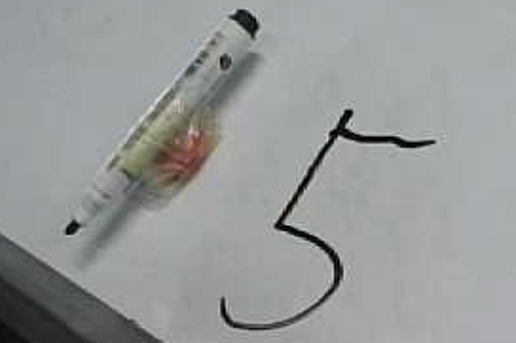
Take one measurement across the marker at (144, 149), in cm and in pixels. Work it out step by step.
Physical size ≈ 12.4 cm
Opposite edges: (87, 223), (251, 14)
Size in pixels = √((251 − 87)² + (223 − 14)²) = 266 px
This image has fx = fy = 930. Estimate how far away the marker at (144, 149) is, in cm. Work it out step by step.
Depth = focal length × physical size / size in pixels = 930 × 12.4 / 266 = 43.4 cm
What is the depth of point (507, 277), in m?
0.336
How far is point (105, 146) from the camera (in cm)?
48.1
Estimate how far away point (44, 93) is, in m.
0.528
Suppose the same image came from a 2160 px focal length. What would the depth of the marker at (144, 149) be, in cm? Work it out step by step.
Depth = focal length × physical size / size in pixels = 2160 × 12.4 / 266 = 100.7 cm
